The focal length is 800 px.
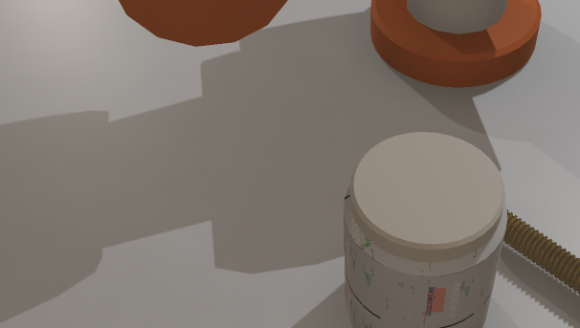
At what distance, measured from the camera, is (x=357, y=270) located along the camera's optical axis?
1.452 feet

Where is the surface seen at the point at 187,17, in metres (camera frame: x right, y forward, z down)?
(-0.063, 0.492, -0.089)

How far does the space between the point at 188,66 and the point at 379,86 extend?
0.164m

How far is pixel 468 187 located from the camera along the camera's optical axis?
1.380 ft

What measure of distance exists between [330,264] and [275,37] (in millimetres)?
247

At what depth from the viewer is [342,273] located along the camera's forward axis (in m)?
0.531

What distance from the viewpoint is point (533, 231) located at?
0.516 m

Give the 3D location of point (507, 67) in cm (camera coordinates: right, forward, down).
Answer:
(17.6, 63.7, -7.8)

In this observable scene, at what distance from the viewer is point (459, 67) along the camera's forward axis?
2.050 ft

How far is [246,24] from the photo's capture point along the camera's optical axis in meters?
0.500

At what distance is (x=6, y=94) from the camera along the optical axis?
0.672 meters

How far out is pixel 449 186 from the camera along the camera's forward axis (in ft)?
1.384
